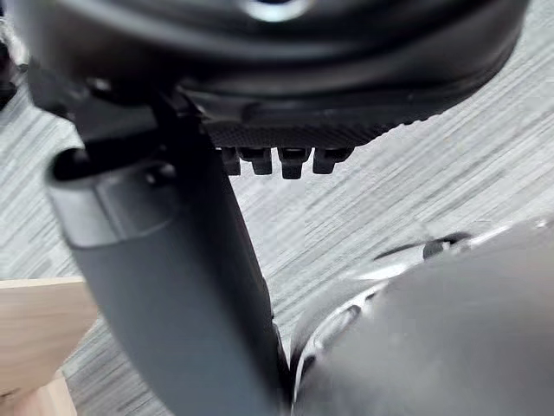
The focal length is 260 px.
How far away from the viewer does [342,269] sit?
56.4 centimetres

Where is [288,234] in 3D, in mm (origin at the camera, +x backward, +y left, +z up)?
(-611, -15, -56)

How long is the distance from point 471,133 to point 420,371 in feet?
1.921

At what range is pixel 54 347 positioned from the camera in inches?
26.72

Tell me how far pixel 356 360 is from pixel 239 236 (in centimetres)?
5.6

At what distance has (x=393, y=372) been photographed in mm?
70

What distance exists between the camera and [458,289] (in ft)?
0.284

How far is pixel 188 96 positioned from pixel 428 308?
0.093 meters

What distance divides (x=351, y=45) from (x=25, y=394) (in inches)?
46.09

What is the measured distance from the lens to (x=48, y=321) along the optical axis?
0.583m

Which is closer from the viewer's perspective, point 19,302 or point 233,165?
point 233,165

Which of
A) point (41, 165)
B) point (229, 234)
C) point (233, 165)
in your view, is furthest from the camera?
point (41, 165)

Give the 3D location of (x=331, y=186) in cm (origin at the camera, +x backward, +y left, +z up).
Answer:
(-58.9, -11.0, 5.3)

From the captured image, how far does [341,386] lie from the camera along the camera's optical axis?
0.075m

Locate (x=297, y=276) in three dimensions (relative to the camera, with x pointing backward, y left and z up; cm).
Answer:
(-59.5, -3.4, -15.2)

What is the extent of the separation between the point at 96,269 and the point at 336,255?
552mm

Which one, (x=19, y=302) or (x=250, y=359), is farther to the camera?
(x=19, y=302)

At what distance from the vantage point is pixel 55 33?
4.2 cm

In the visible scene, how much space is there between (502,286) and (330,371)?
2.35 inches

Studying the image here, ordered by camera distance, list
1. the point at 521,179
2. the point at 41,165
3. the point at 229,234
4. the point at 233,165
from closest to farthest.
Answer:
the point at 229,234
the point at 233,165
the point at 521,179
the point at 41,165

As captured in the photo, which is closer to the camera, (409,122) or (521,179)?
(409,122)

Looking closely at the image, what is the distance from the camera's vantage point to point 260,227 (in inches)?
25.06

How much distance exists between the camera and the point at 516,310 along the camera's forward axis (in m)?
0.069
